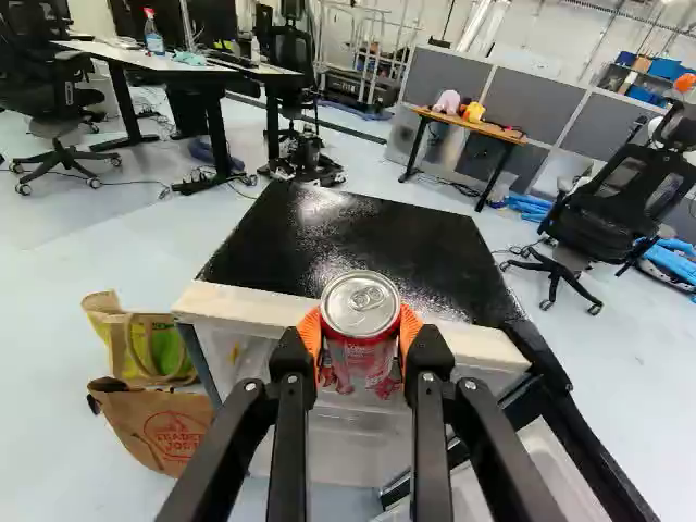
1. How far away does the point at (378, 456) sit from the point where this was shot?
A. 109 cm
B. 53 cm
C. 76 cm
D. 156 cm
C
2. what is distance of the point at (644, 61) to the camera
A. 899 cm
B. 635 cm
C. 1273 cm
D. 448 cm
D
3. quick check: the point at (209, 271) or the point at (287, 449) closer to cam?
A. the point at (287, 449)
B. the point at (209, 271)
A
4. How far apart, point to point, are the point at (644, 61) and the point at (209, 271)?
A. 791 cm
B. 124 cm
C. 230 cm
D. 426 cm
A
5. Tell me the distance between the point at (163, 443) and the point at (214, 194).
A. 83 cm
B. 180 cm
B
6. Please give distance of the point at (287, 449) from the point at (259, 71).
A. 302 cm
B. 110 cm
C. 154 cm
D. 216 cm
D
